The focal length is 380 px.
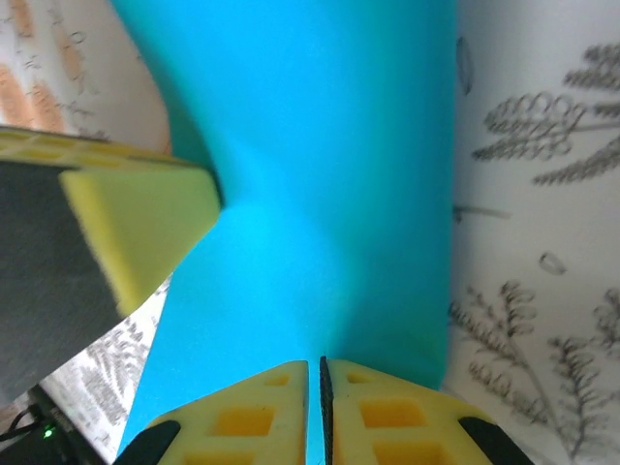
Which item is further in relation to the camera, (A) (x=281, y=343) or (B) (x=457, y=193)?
(A) (x=281, y=343)

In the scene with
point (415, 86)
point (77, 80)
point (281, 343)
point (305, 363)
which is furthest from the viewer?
point (77, 80)

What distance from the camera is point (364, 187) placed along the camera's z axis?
0.251 feet

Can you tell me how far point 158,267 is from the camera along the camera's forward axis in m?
0.09

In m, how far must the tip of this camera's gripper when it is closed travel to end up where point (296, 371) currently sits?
0.01

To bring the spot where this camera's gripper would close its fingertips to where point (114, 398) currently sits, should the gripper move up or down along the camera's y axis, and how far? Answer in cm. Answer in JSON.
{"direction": "down", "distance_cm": 8.0}

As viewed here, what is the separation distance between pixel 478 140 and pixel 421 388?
1.86 inches

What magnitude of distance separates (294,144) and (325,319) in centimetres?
4.4

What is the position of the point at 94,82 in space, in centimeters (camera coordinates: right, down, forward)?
(-7.8, -5.4, 13.4)

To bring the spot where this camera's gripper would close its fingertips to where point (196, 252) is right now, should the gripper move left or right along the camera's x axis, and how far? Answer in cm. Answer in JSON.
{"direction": "left", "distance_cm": 3.8}

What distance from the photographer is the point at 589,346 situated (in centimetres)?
6.4

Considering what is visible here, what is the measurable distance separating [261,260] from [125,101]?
0.07 metres

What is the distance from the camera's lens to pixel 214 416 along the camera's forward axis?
6.5cm

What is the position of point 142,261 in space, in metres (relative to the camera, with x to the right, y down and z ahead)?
(-0.039, 0.007, 0.087)

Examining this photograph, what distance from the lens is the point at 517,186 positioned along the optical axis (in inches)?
2.47

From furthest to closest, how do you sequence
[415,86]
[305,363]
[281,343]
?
[281,343] > [305,363] > [415,86]

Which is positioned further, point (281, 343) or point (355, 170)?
point (281, 343)

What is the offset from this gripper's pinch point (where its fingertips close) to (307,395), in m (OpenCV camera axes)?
(-0.002, -0.003, -0.018)

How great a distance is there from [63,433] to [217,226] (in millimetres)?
424

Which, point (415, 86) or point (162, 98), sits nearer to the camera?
point (415, 86)

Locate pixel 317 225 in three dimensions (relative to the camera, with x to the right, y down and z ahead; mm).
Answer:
(1, -2, 87)

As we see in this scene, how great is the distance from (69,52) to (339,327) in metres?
0.14

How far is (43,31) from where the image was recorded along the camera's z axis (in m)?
0.14

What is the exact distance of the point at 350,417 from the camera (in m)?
0.06

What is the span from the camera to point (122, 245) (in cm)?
8.3

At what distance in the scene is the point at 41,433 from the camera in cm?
39.4

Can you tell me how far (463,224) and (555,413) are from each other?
0.133 feet
